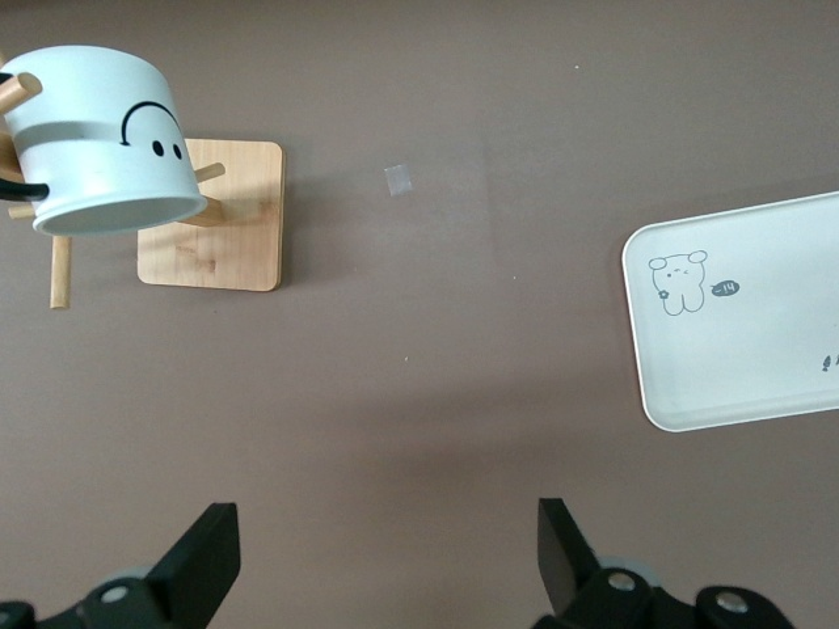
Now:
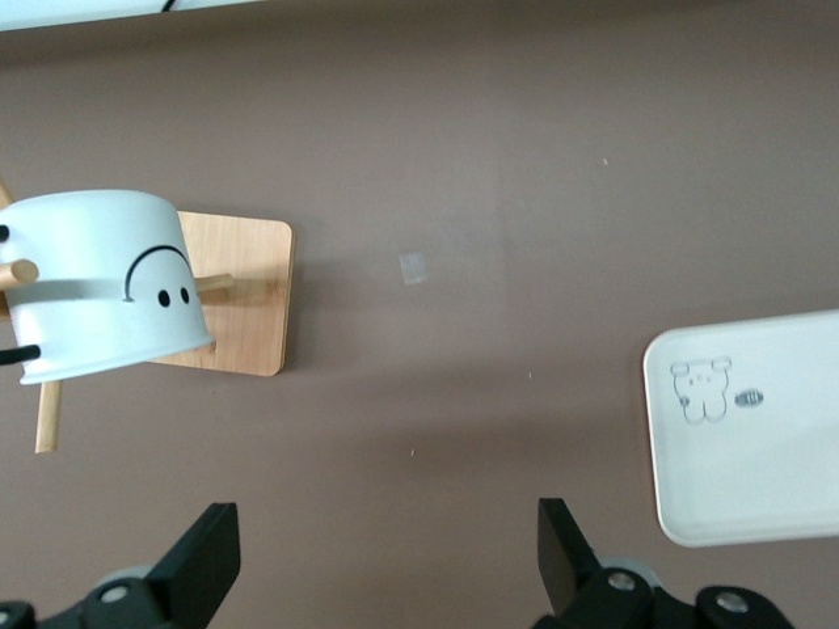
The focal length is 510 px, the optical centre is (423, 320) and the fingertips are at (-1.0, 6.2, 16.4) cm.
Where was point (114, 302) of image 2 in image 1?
[113, 144]
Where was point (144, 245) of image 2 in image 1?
[139, 98]
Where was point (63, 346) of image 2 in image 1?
[68, 182]
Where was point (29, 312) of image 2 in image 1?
[37, 153]
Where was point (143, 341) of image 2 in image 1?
[140, 182]
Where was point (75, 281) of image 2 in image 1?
[77, 122]
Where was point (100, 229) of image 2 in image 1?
[98, 78]
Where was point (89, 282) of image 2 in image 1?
[90, 124]
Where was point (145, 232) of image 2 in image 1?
[139, 87]
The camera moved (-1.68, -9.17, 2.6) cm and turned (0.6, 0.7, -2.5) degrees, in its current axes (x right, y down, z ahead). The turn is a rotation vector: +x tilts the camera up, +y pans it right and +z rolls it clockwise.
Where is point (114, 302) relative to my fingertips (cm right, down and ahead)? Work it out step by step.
In image 1: (113, 144)
Lens distortion: small
With the camera's turn undone = (113, 144) rotated by (-0.6, -0.7, 2.5) degrees = (113, 135)
Parallax in y = 135 - 302 = -167 px
Pixels from centre = 135 - 320 = -185 px
Depth = (focal length * move down - pixels from centre * move ahead) / parallax = (510 * (-9.17) - (-185) * 2.6) / (-167) = (-4676.7 - (-481)) / (-167) = -4195.7 / (-167) = 25.1 cm
Right of the camera ~ -15.4 cm
Down from the camera ~ -0.9 cm
Offset = (right, down, depth) - fingertips = (-15.4, -0.9, 25.1) - (-1.0, 6.2, 16.4) = (-14.4, -7.1, 8.7) cm
Between the fingers? no
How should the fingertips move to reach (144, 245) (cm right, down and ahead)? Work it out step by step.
In image 1: (139, 98)
Lens distortion: small
With the camera's turn undone = (139, 98) rotated by (-0.6, -0.7, 2.5) degrees = (142, 91)
Parallax in y = 91 - 245 = -154 px
Pixels from centre = 91 - 320 = -229 px
Depth = (focal length * move down - pixels from centre * move ahead) / parallax = (510 * (-9.17) - (-229) * 2.6) / (-154) = (-4676.7 - (-595.4)) / (-154) = -4081.3 / (-154) = 26.5 cm
Right of the camera = (x - centre x) * depth / focal length = (144 - 423) * 26.5 / 510 = -14.5 cm
Down from the camera = (y - centre y) * depth / focal length = (245 - 320) * 26.5 / 510 = -3.9 cm
Offset = (right, down, depth) - fingertips = (-14.5, -3.9, 26.5) - (-1.0, 6.2, 16.4) = (-13.5, -10.1, 10.1) cm
Between the fingers? no
